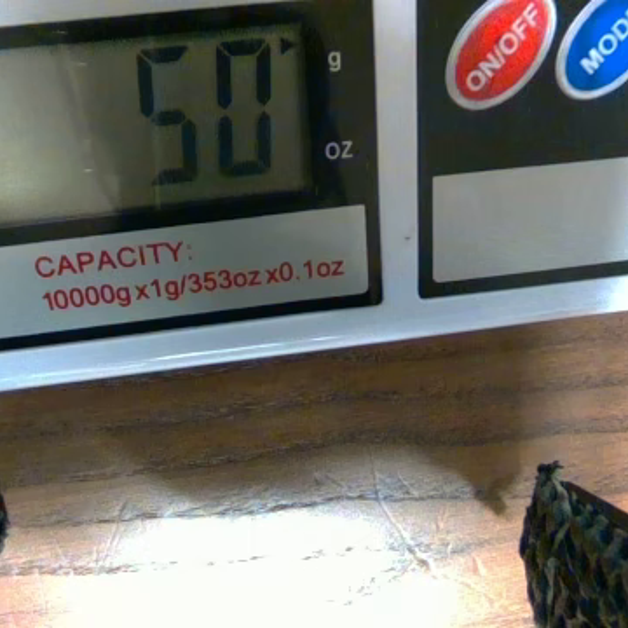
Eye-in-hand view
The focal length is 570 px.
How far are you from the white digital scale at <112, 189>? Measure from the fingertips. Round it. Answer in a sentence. Distance from the claw tips to the white digital scale at <112, 189> is estimated at 6cm.
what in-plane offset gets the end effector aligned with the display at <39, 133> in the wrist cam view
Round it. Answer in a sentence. Lining the jaws up with the display at <39, 133> requires a translation of 3cm left and 6cm up.
